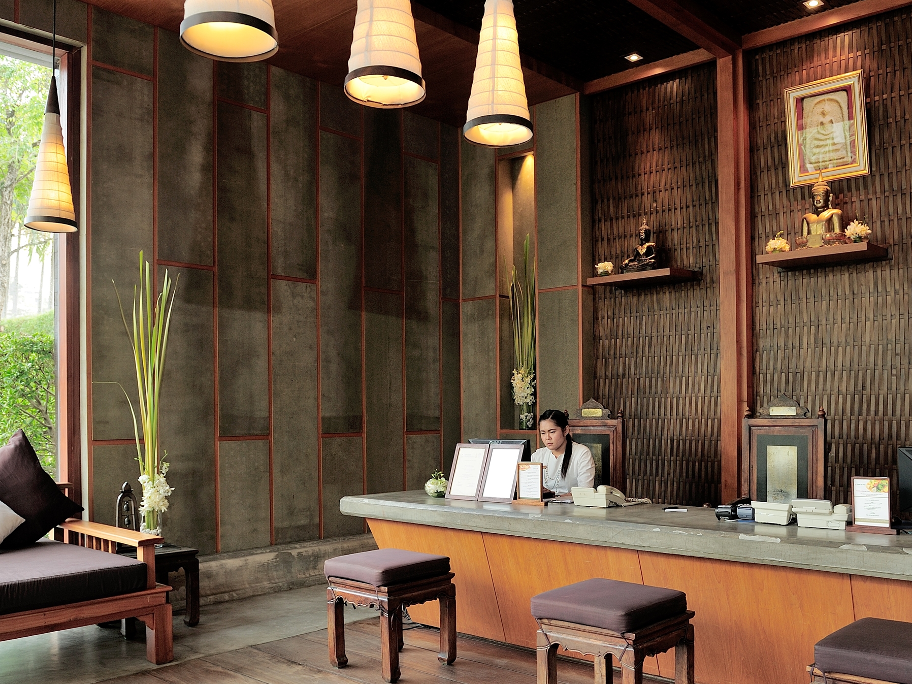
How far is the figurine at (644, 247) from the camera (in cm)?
602.7
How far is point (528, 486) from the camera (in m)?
4.352
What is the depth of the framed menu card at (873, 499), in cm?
327.5
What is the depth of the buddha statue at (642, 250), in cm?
602.7
